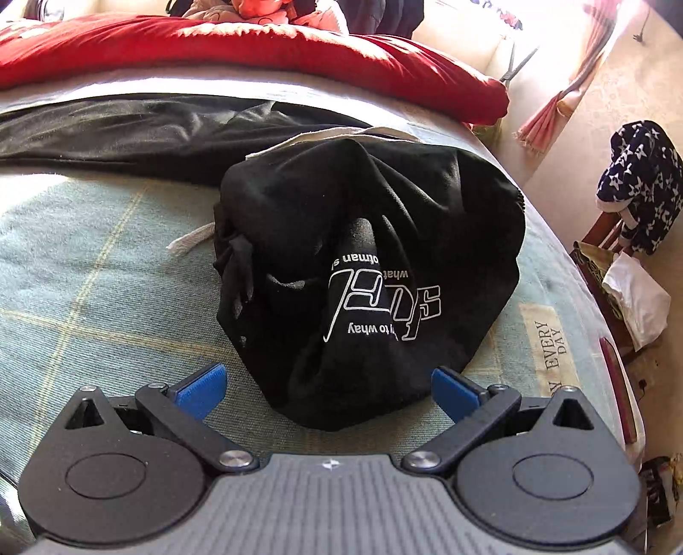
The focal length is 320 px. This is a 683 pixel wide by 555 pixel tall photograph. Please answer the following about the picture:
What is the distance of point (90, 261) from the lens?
0.178 meters

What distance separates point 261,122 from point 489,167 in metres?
0.270

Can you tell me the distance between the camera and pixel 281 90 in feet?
1.545

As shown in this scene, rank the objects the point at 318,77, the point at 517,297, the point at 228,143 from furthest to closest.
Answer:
the point at 318,77
the point at 517,297
the point at 228,143

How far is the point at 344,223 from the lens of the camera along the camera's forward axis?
177 millimetres

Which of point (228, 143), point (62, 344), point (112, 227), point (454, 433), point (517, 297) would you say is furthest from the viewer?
point (517, 297)

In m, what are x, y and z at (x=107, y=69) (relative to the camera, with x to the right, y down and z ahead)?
(-0.493, -0.491, 0.425)

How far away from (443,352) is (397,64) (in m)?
0.684

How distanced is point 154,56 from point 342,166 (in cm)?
62.5

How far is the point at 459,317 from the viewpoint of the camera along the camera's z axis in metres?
0.231

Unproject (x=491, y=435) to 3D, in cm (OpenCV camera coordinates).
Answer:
(4.0, 3.5, 6.8)

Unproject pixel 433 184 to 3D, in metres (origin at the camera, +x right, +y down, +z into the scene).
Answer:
(0.076, -0.084, 0.224)

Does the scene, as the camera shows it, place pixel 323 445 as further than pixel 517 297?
No

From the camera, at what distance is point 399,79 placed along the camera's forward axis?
1.952 feet

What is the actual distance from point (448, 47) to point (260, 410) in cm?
270.9

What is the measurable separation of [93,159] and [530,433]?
1.229 ft

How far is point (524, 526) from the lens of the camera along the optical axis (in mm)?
34

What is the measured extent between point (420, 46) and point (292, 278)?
2.841 ft

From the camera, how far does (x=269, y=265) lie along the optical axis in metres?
0.166

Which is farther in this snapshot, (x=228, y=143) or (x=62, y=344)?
(x=228, y=143)

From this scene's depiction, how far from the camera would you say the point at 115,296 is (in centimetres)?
17.1

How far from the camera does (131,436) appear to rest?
0.056 m

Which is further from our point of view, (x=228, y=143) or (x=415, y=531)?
(x=228, y=143)
